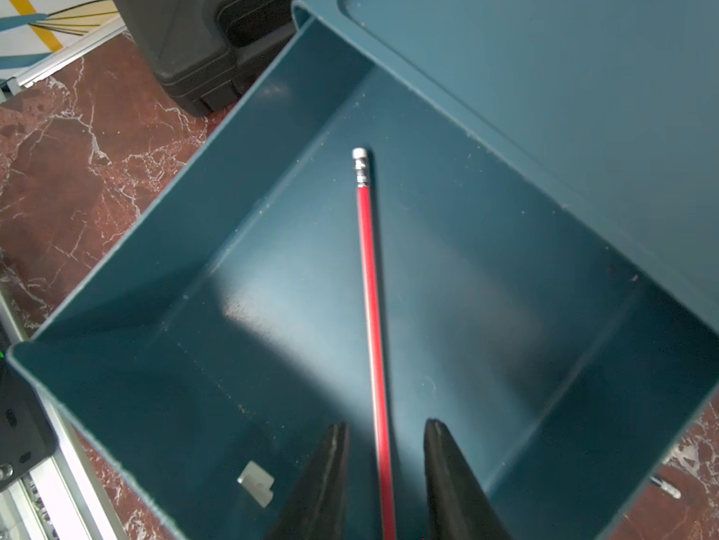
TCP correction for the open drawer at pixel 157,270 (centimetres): 10.0 to the left / 2.0 up
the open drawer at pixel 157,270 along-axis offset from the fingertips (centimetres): 5.9
